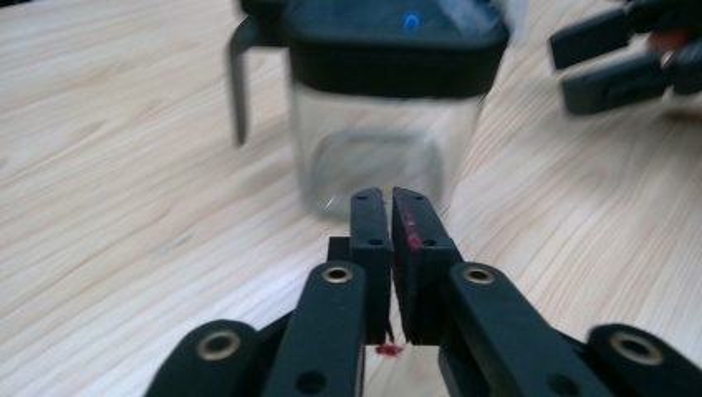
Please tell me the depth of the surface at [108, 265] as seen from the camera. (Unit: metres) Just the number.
0.152

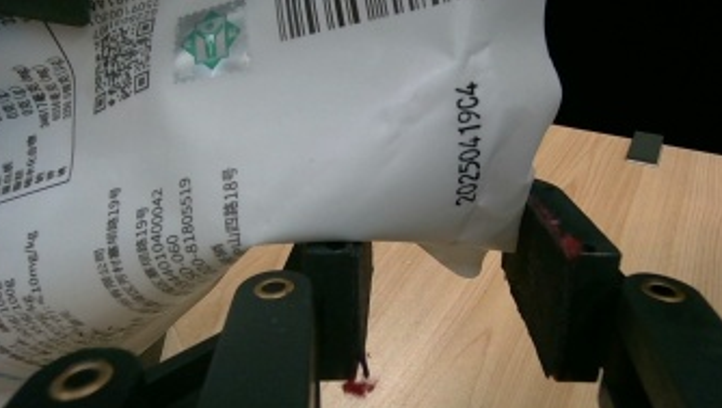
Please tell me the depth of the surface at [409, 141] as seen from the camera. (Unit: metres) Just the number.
0.068

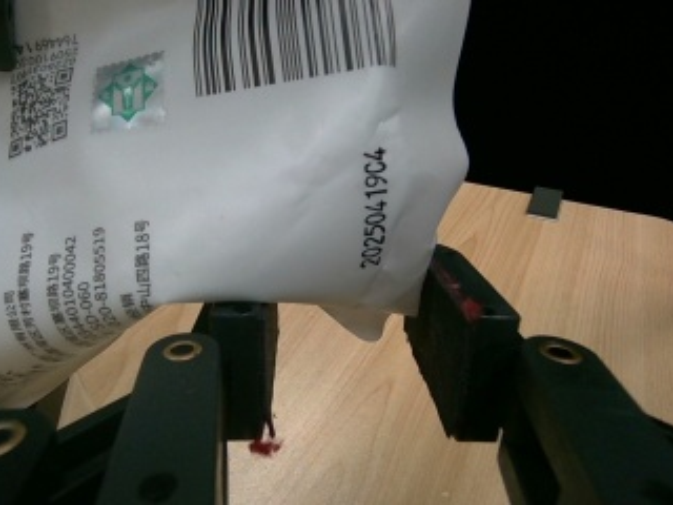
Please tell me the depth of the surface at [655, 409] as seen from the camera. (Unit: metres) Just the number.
0.212

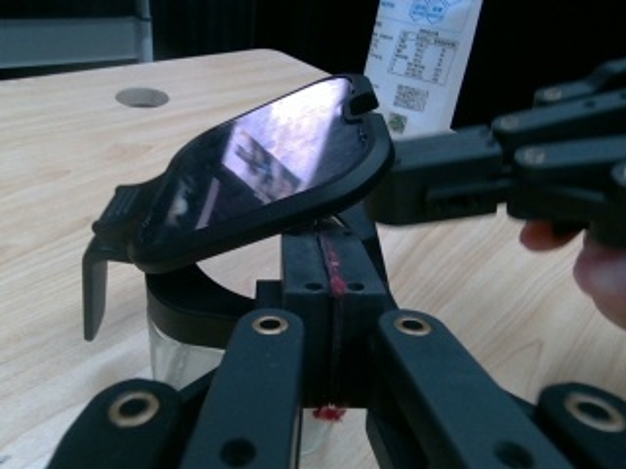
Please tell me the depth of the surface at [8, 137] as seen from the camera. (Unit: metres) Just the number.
0.301

